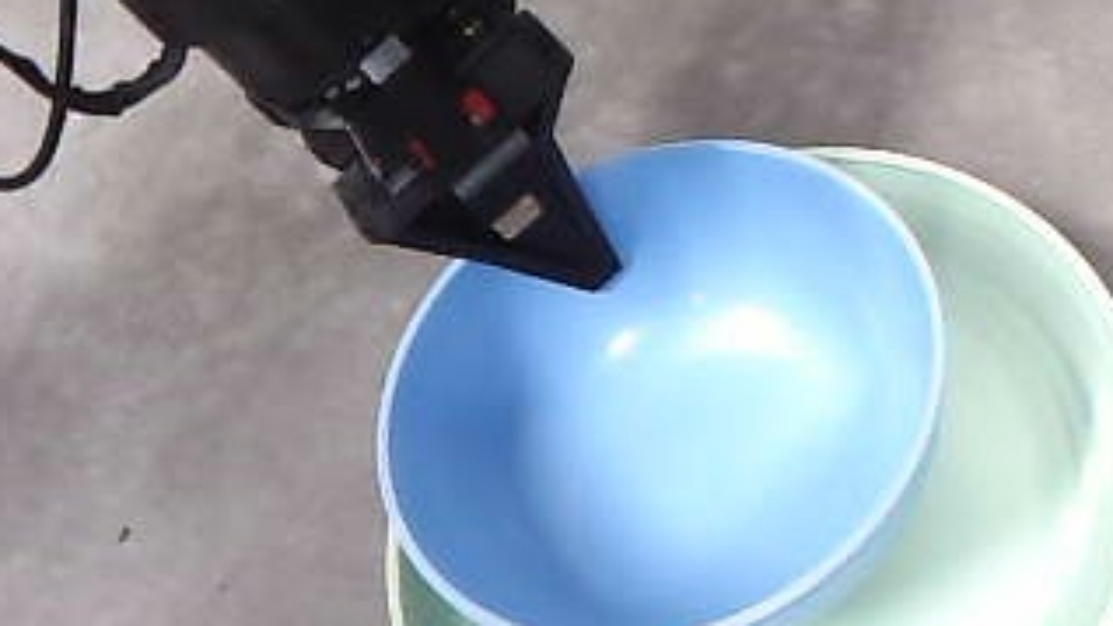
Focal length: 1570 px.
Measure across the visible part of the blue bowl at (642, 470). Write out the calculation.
Physical span ≈ 13.7 cm
Edge pixels: (431, 582), (913, 240)
Span in the image = √((913 − 431)² + (582 − 240)²) = 591 px
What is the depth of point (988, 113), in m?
0.465
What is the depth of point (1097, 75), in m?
0.461
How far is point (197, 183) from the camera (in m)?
0.541
